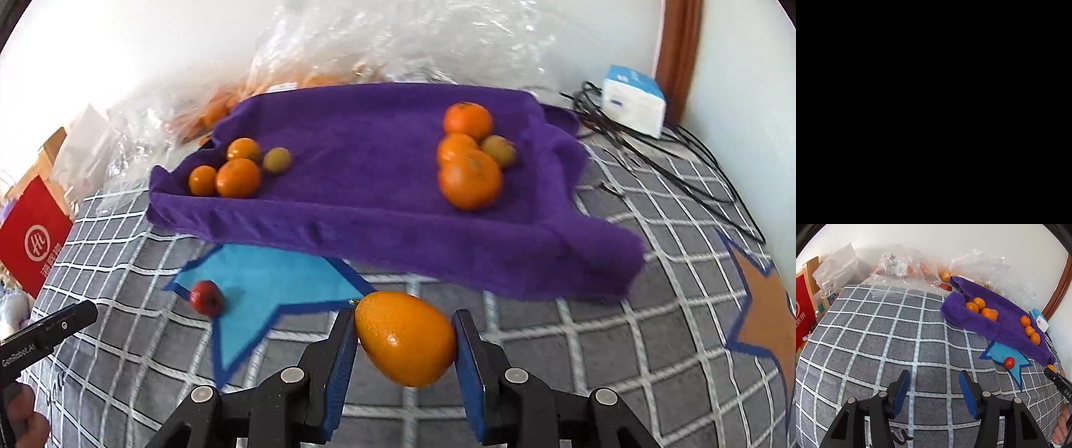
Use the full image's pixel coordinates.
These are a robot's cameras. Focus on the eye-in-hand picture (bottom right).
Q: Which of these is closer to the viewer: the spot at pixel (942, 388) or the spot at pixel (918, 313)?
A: spot at pixel (942, 388)
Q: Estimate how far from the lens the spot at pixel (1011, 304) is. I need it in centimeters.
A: 32.6
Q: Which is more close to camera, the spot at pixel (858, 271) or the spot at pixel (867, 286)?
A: spot at pixel (867, 286)
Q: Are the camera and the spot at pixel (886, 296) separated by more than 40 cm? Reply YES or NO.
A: NO
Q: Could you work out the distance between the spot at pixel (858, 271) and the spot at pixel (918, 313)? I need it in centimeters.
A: 37.7
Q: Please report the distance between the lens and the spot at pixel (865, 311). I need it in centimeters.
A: 17.9
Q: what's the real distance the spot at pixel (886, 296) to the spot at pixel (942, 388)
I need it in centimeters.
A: 20.5
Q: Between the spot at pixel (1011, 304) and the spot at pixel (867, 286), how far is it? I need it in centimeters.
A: 45.3
